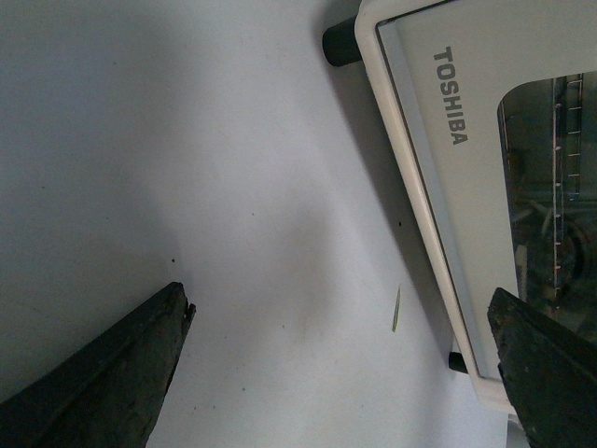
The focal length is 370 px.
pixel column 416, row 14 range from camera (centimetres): 13.2
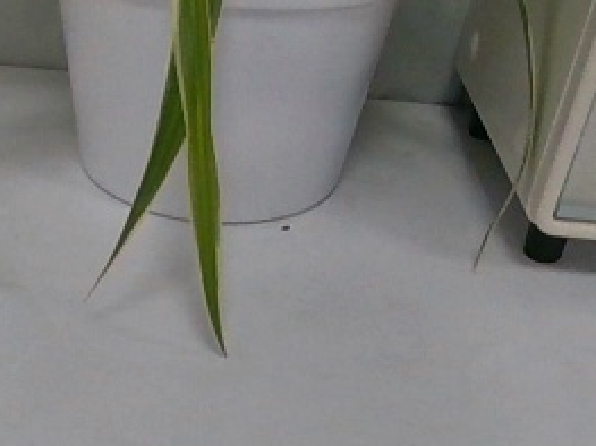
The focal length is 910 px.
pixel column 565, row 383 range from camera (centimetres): 36.8
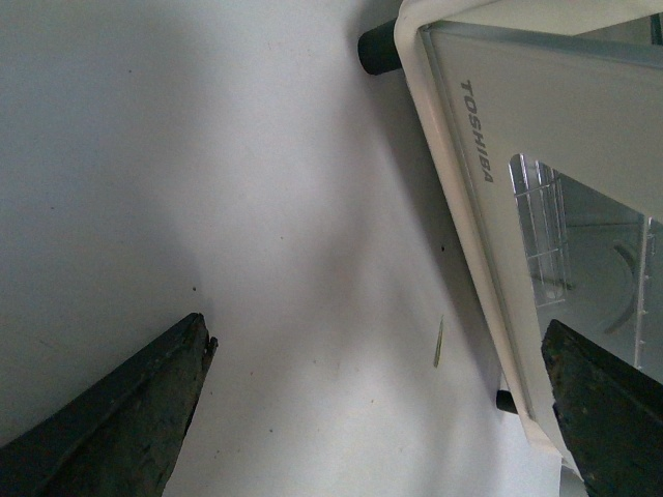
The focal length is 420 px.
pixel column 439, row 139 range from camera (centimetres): 16.7
